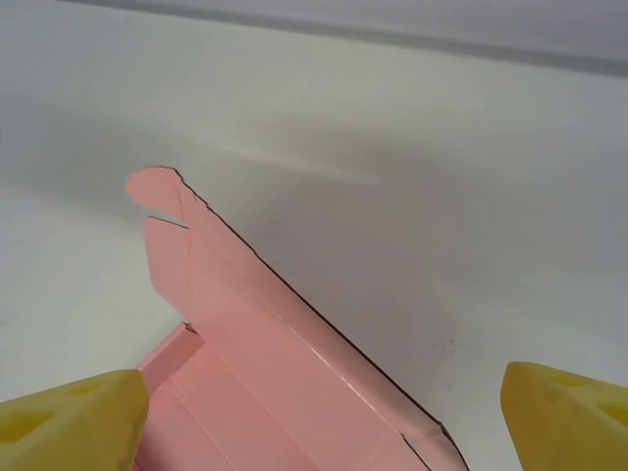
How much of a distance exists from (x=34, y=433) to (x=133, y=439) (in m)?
0.029

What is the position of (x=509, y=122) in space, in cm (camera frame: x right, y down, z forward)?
(16.8, -9.8, 33.0)

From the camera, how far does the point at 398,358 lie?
0.907 feet

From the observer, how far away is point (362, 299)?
0.972 ft

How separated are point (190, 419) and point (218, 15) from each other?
0.432 meters

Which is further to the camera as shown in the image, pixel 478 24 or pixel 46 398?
pixel 478 24

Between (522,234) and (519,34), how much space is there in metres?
0.187

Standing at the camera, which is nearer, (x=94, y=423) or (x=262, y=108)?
(x=94, y=423)

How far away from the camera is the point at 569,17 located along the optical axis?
31.2 cm

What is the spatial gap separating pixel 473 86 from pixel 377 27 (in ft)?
0.392

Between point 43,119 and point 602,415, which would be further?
point 43,119

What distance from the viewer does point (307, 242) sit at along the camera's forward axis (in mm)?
321

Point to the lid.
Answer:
(285,334)

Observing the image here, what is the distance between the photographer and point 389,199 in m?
0.323

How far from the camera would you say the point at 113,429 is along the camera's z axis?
3.19 inches

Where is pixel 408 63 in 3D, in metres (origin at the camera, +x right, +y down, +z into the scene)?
(0.090, -0.168, 0.372)

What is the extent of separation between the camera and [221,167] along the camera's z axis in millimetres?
365

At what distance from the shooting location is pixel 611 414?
0.070 metres
